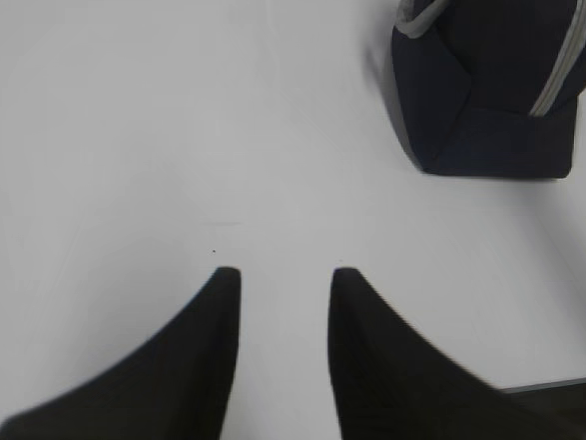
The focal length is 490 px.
- gap fingertips the lunch bag at (489,71): 34.0 centimeters
